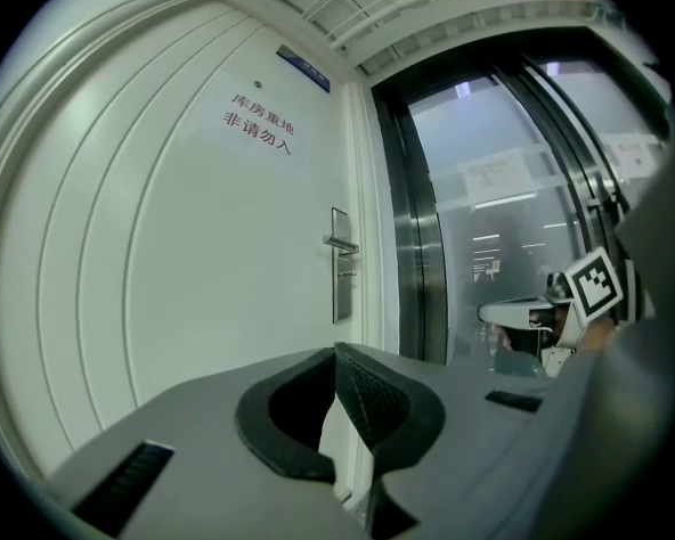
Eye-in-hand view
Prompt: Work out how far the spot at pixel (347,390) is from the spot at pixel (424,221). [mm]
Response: About 924 millimeters, straight-line.

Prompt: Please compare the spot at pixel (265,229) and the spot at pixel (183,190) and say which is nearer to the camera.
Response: The spot at pixel (183,190) is closest.

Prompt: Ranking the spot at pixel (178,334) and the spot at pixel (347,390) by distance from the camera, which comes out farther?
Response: The spot at pixel (178,334), by depth.

